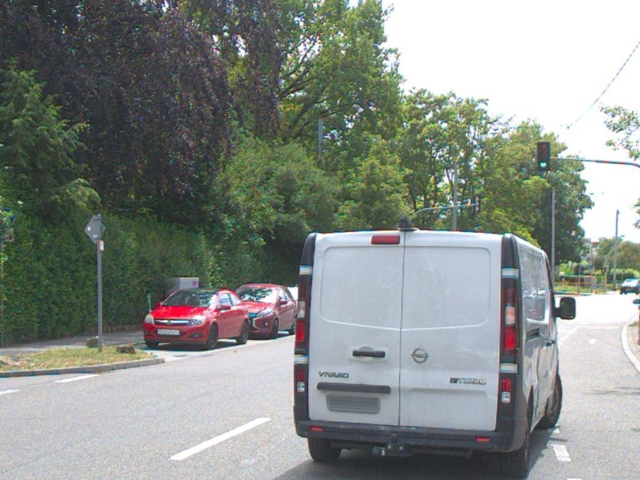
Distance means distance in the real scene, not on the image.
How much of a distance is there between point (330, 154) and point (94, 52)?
24.0m

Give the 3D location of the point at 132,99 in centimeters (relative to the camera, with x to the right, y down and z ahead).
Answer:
(-516, -366, 3023)

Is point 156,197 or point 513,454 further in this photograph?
point 156,197

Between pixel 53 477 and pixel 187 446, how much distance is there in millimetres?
1875

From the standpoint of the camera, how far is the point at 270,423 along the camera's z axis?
475 inches

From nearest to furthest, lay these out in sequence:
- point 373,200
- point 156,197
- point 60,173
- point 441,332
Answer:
1. point 441,332
2. point 60,173
3. point 156,197
4. point 373,200

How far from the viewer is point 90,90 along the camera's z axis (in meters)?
28.1

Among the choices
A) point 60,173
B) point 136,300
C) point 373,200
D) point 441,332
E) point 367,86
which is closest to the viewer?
point 441,332

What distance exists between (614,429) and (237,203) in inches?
1189

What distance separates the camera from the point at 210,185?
41.1m

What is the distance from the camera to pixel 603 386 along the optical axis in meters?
17.7

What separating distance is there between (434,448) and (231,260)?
3273cm

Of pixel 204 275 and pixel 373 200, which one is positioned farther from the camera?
pixel 373 200

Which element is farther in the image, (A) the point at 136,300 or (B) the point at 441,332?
(A) the point at 136,300

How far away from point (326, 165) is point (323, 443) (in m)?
43.1

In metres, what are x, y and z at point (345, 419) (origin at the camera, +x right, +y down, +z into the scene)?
(0.20, 1.37, 8.88)

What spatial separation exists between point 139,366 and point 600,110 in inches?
372

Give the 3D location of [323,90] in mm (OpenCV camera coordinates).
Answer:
(157, -7451, 58432)

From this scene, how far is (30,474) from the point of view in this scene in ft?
29.1

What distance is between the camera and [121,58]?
35359 millimetres

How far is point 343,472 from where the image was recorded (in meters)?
9.17

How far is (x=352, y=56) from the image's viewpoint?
186ft

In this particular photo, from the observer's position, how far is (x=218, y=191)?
41655 mm
